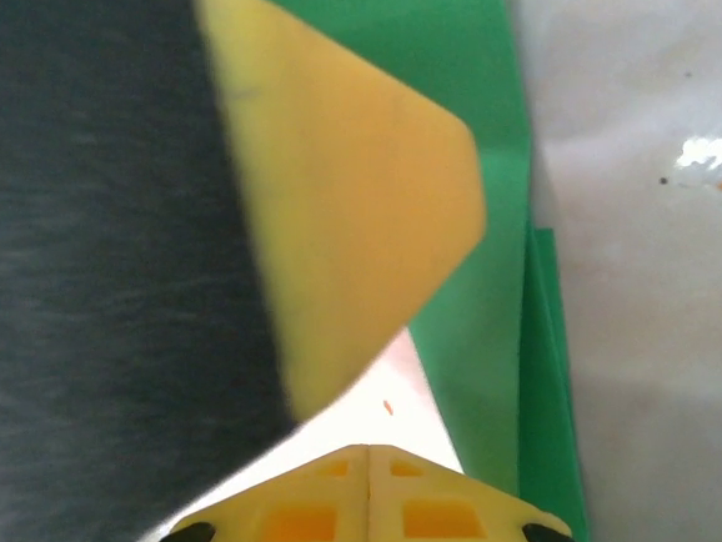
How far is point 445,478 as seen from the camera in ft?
0.243

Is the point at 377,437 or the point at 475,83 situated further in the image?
the point at 377,437

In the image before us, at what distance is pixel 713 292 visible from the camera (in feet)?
0.219

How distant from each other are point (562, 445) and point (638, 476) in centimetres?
1.2

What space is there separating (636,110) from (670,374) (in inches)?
1.55

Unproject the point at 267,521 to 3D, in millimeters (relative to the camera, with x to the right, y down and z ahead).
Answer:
(-13, 35, 67)

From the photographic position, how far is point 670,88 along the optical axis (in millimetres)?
66

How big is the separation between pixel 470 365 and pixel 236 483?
13.7 centimetres

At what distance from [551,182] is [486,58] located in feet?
0.076

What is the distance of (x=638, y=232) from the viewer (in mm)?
72

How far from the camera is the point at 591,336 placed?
0.079 metres

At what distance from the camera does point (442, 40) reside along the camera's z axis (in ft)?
0.284

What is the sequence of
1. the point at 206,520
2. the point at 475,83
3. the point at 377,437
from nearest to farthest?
the point at 206,520, the point at 475,83, the point at 377,437

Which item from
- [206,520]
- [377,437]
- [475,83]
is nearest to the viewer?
[206,520]

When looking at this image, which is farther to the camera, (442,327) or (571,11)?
(442,327)

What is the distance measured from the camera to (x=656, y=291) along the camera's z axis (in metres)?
0.072

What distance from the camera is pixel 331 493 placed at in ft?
0.230

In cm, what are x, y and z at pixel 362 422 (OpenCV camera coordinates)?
(0.1, 4.0, 12.7)

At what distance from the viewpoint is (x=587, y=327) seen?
7.9cm

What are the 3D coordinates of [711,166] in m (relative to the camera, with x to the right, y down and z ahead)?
(0.047, -0.014, 0.064)

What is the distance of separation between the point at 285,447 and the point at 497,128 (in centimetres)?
12.1

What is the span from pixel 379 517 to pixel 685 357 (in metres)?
0.050

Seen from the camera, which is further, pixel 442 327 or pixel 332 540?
pixel 442 327
